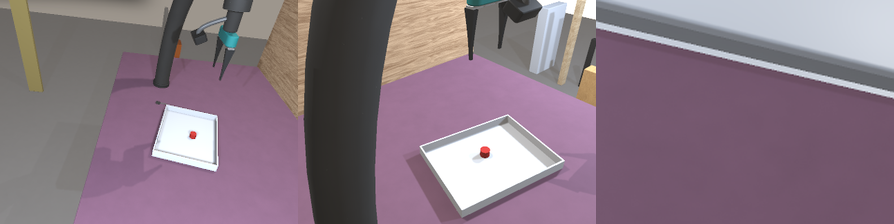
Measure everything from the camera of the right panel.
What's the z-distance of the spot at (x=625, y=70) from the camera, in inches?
17.5
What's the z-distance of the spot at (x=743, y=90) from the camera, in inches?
17.5
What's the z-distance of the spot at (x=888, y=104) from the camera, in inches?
17.4
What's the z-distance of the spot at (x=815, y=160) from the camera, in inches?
18.4
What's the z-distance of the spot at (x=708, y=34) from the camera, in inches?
16.7
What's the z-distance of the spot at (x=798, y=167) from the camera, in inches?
18.6
